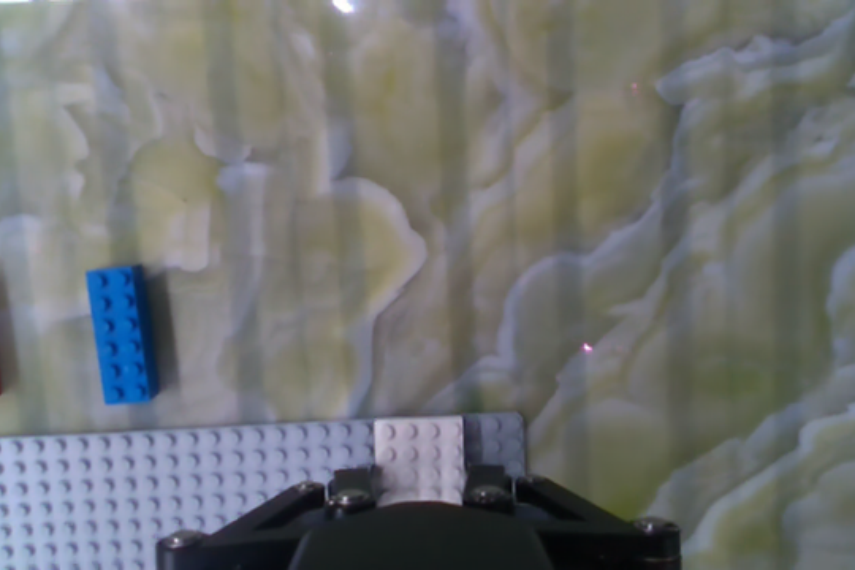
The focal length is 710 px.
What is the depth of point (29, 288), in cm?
25.7
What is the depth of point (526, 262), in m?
0.261
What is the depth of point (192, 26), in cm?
24.9
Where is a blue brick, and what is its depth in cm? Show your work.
Position in the image: (116, 284)
Edges: (114, 269), (133, 402)
Size in the image = sqrt((133 - 114)**2 + (402 - 269)**2) = 134 px
True size ~ 4.7 cm
Distance from the camera = focal length * true size / size in the image = 710 * 4.7 / 134 = 24.9 cm
